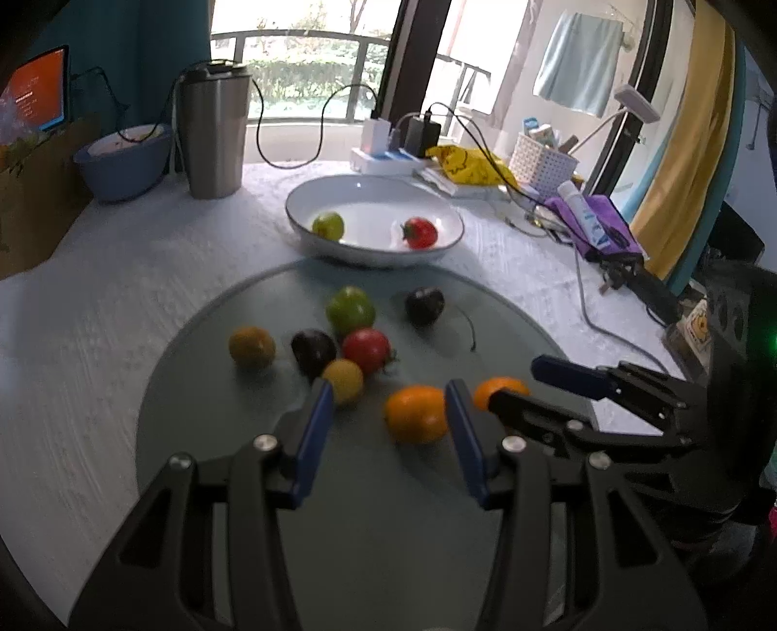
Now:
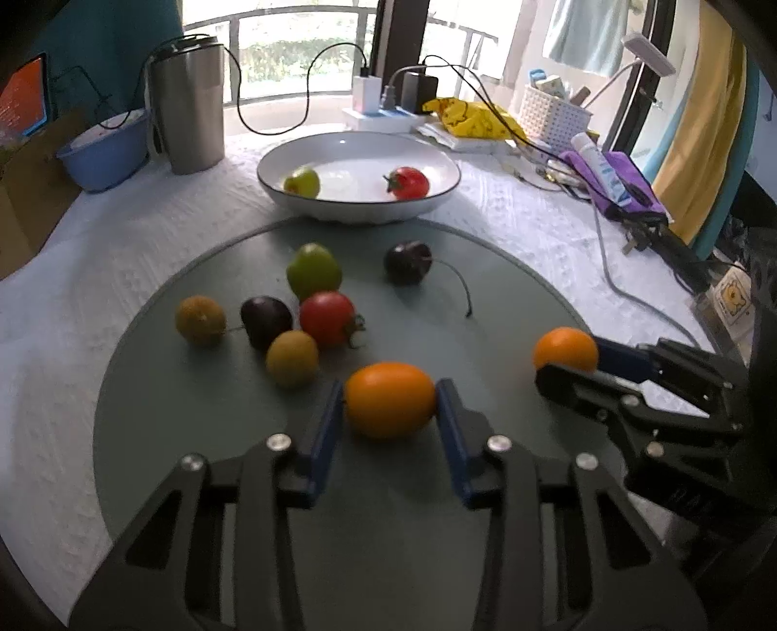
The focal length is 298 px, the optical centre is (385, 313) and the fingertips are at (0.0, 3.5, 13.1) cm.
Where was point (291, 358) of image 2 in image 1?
[343, 383]
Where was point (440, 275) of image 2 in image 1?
[450, 316]
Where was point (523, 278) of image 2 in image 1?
[514, 318]
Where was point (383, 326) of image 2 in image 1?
[407, 358]
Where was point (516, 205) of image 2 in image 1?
[508, 251]
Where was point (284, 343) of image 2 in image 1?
[337, 371]
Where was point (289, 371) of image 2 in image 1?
[341, 393]
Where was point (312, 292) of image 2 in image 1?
[353, 329]
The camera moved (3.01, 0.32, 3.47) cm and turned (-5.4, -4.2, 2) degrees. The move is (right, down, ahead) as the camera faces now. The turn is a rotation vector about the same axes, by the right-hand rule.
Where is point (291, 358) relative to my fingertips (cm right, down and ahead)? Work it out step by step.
Same point in image 1: (343, 383)
Lens distortion: small
Corrected for the turn = (343, 383) rotated by (5.4, 4.2, -2) degrees = (368, 355)
Disparity in x = 368 − 291 = 77 px
Pixels from centre = 368 − 385 = -17 px
Depth = (focal length × move right − pixels from centre × move ahead) / disparity = (298 × 3.01 − (-17) × 3.47) / 77 = (896.98 − (-58.99)) / 77 = 955.97 / 77 = 12.4 cm
Right of the camera ≈ -4.1 cm
Down from the camera ≈ 2.0 cm
From the fingertips = (right, down, depth) − fingertips = (-4.1, 2.0, 12.4) − (0.0, 3.5, 13.1) = (-4.1, -1.5, -0.7) cm
If I closed now, would that point be between the fingertips? maybe
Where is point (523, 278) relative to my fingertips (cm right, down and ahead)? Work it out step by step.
Same point in image 1: (514, 318)
Lens distortion: small
Corrected for the turn = (514, 318) rotated by (5.4, 4.2, -2) degrees = (541, 284)
Disparity in x = 541 − 523 = 18 px
Pixels from centre = 541 − 385 = 156 px
Depth = (focal length × move right − pixels from centre × move ahead) / disparity = (298 × 3.01 − 156 × 3.47) / 18 = (896.98 − 541.32) / 18 = 355.66 / 18 = 19.8 cm
Right of the camera ≈ 10.0 cm
Down from the camera ≈ -2.5 cm
From the fingertips = (right, down, depth) − fingertips = (10.0, -2.5, 19.8) − (0.0, 3.5, 13.1) = (10.0, -6.0, 6.7) cm
If I closed now, would that point be between the fingertips? no
